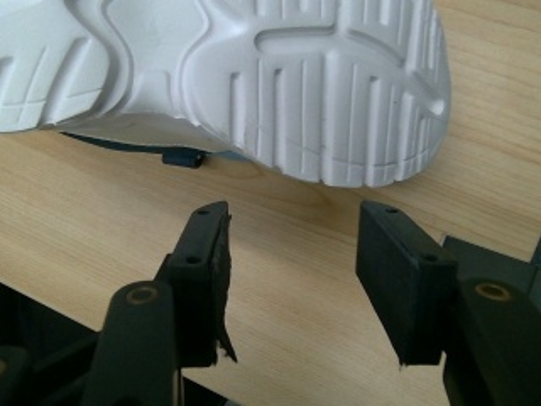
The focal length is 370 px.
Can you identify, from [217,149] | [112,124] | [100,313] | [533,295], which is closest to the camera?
[112,124]

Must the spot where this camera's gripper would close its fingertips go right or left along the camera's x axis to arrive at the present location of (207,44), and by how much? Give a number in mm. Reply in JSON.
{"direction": "left", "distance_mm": 28}

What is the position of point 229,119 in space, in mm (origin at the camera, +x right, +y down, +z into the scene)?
(-14, -28, 123)

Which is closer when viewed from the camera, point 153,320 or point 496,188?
point 153,320

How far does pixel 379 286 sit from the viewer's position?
0.092m

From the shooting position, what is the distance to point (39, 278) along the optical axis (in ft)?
0.702

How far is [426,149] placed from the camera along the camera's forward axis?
15.8 cm

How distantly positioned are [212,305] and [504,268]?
16.5cm

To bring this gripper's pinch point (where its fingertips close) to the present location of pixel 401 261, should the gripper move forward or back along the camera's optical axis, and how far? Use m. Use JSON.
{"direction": "back", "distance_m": 0.033}

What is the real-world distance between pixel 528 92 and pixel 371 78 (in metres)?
0.105

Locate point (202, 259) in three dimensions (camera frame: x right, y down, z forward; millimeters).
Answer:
(-14, 12, 77)

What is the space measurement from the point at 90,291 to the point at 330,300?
137 millimetres

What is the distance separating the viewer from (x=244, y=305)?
19.9 cm

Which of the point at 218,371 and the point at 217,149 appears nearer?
the point at 217,149

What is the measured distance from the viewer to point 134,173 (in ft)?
0.689

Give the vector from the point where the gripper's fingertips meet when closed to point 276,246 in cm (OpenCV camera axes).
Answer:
(-0.3, 1.7, 8.6)

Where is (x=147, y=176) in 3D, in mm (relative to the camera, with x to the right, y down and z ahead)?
(-70, -15, 209)

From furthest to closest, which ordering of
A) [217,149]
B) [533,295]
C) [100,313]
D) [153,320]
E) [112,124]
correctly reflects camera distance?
[100,313] > [533,295] > [217,149] > [112,124] > [153,320]

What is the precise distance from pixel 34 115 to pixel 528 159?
21.4cm

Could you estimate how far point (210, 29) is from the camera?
12.4cm

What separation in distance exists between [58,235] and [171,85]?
143 millimetres

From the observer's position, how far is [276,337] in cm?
19.6

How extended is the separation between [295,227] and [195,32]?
11.0cm

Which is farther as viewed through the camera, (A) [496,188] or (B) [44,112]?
(A) [496,188]

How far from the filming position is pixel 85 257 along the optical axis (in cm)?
21.1

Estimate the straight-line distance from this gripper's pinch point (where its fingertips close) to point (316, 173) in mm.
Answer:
28

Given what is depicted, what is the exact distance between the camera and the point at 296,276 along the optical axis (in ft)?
0.645
